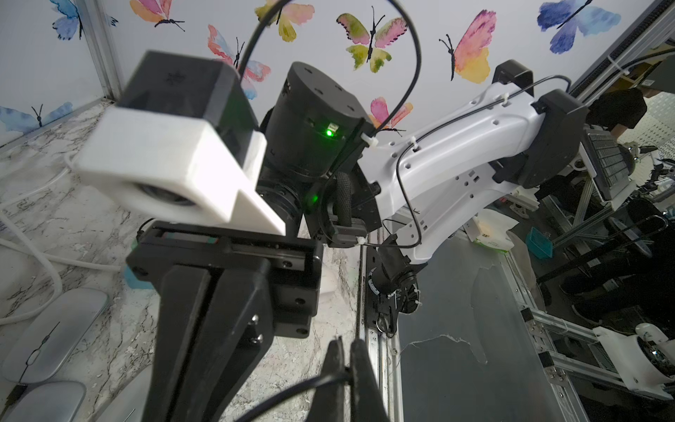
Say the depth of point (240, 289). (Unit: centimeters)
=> 11.6 centimeters.
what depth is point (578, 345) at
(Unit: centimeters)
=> 72.0 centimeters.
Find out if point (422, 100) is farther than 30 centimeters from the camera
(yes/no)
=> Yes.
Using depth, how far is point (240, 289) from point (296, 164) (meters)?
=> 0.089 meters.
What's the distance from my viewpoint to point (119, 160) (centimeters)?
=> 5.6 centimeters.
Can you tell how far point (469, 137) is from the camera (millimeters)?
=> 238 millimeters.
